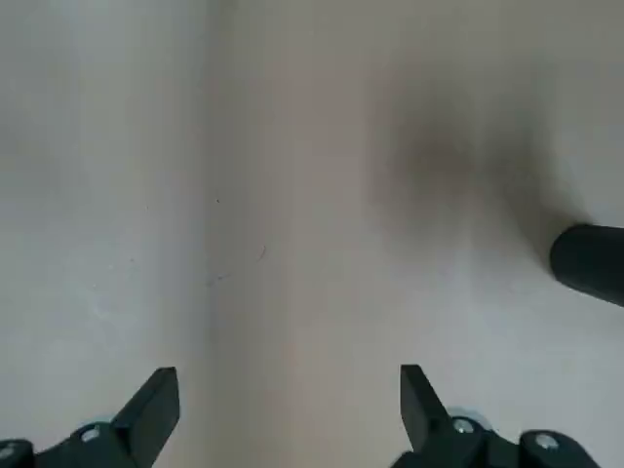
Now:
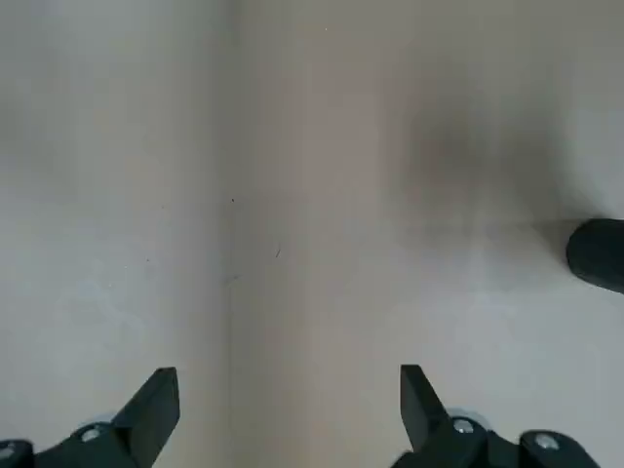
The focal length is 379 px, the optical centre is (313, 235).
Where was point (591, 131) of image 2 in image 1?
[575, 137]
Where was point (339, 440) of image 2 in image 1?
[322, 443]
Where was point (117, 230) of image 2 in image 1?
[102, 230]
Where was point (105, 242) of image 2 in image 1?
[90, 242]
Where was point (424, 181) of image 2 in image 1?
[409, 185]
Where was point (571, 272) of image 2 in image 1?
[555, 277]
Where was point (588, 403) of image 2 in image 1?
[571, 408]
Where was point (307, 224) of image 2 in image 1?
[292, 227]
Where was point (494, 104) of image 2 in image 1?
[479, 109]
